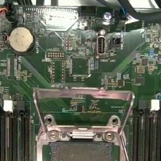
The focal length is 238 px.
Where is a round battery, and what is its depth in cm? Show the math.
Location: (21, 39)
Endpoints: (12, 29), (29, 48)
Size in pixels = √((29 − 12)² + (48 − 29)²) = 25 px
Physical size ≈ 2.1 cm
Depth = focal length × physical size ÷ size in pixels = 238 × 2.1 ÷ 25 = 20.0 cm
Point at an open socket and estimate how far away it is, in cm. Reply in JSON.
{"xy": [80, 154], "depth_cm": 19.9}
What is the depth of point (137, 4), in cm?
21.4
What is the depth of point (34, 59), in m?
0.200
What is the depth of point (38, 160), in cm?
20.2
